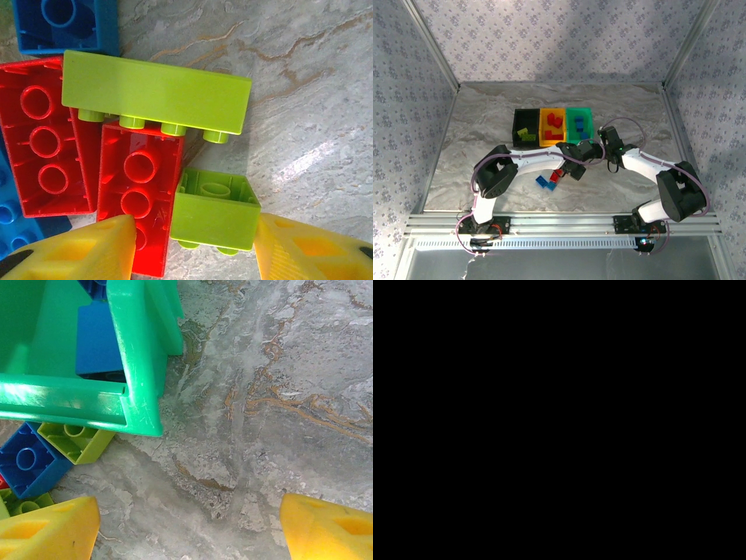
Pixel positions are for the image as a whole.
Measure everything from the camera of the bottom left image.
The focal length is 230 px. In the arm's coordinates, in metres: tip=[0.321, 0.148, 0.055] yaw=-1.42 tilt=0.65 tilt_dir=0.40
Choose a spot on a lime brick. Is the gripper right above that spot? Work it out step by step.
Lime brick: at (76, 440)
Spot straight below the gripper: (202, 494)
Error right in the picture ≈ -0.072 m
Error up in the picture ≈ 0.032 m
Picture right, in the arm's axes = (cos(yaw), sin(yaw)) = (cos(-1.42), sin(-1.42)) = (0.150, -0.989)
Picture up, in the arm's axes = (-sin(yaw), cos(yaw)) = (0.989, 0.150)
Move = error right · picture right + error up · picture up = -0.072 · (0.150, -0.989) + 0.032 · (0.989, 0.150) = (0.021, 0.076) m
Target = tip + move = (0.321, 0.148) + (0.021, 0.076) = (0.342, 0.224) m
Distance to move = √(0.021² + 0.076²) = 0.079 m
Lined up (within 0.02 m)? 0.079 ≥ 0.02, so no
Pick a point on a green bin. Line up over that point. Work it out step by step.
Green bin: at (137, 367)
Spot straight below the gripper: (202, 494)
Error right in the picture ≈ -0.015 m
Error up in the picture ≈ 0.053 m
Picture right, in the arm's axes = (cos(yaw), sin(yaw)) = (cos(-1.42), sin(-1.42)) = (0.150, -0.989)
Picture up, in the arm's axes = (-sin(yaw), cos(yaw)) = (0.989, 0.150)
Move = error right · picture right + error up · picture up = -0.015 · (0.150, -0.989) + 0.053 · (0.989, 0.150) = (0.050, 0.023) m
Target = tip + move = (0.321, 0.148) + (0.050, 0.023) = (0.371, 0.171) m
Distance to move = √(0.050² + 0.023²) = 0.055 m
Lined up already (within 0.02 m)? 0.055 ≥ 0.02, so no
